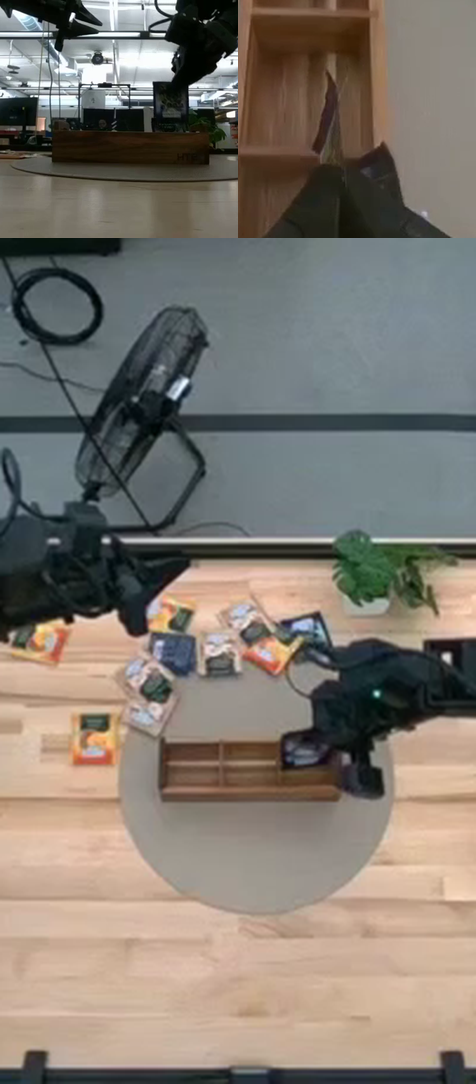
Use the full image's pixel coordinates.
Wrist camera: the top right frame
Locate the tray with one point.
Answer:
(307, 36)

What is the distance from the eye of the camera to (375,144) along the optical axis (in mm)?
191

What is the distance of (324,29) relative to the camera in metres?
0.225

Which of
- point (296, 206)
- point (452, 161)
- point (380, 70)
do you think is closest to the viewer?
point (296, 206)

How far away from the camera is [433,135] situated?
249 millimetres

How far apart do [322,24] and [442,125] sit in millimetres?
95

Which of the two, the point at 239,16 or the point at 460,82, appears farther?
the point at 460,82

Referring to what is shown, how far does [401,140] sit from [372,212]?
0.169 m

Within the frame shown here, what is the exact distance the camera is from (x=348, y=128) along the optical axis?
0.232 meters

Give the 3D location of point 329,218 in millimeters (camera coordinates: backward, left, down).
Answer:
(-74, 5, 18)

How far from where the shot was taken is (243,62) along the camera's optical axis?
0.202 metres

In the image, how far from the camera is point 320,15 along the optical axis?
214 millimetres

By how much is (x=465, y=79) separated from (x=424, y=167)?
0.065 m

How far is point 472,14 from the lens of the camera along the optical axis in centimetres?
28.4

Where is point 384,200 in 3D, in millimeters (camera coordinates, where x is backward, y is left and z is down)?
(-84, -5, 17)

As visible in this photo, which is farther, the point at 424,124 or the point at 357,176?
the point at 424,124

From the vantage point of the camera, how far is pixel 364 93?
0.741 feet

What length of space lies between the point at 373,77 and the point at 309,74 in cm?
5.7
